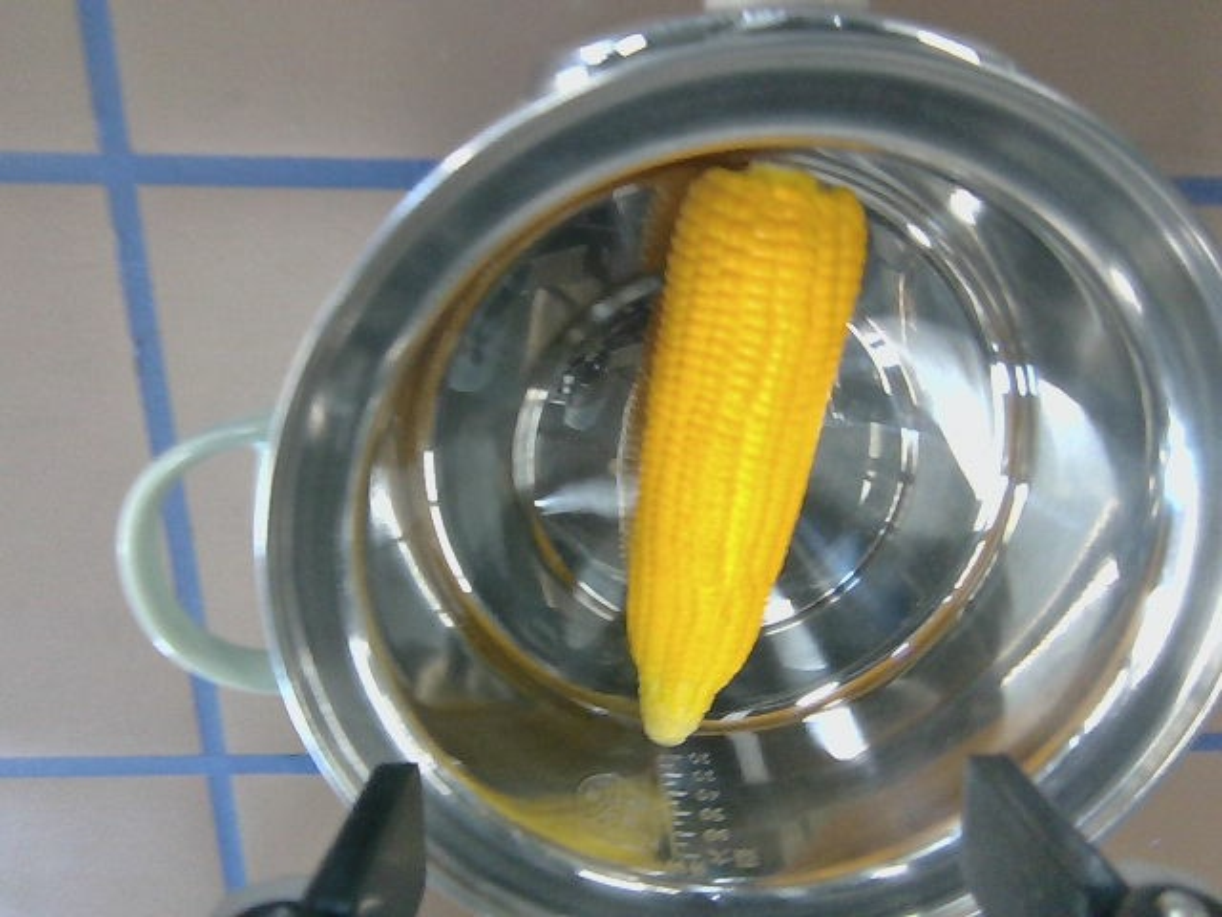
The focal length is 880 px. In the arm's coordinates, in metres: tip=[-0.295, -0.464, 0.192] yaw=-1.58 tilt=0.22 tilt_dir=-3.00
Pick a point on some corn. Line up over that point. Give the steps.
Corn: pixel (766, 262)
Going straight down, the gripper lands at: (645, 541)
Error right in the image: about 0.029 m
Error up in the image: about 0.083 m
Image right, in the arm's axes = (cos(yaw), sin(yaw)) = (cos(-1.58), sin(-1.58)) = (-0.009, -1.000)
Image up, in the arm's axes = (-sin(yaw), cos(yaw)) = (1.000, -0.009)
Move = error right * image right + error up * image up = 0.029 * (-0.009, -1.000) + 0.083 * (1.000, -0.009) = (0.083, -0.030) m
New position = tip + move = (-0.295, -0.464) + (0.083, -0.030) = (-0.212, -0.494) m
Distance to move = sqrt(0.083^2 + (-0.030)^2) = 0.088 m
Lined up before moving (within 0.02 m)? 0.088 >= 0.02, so no
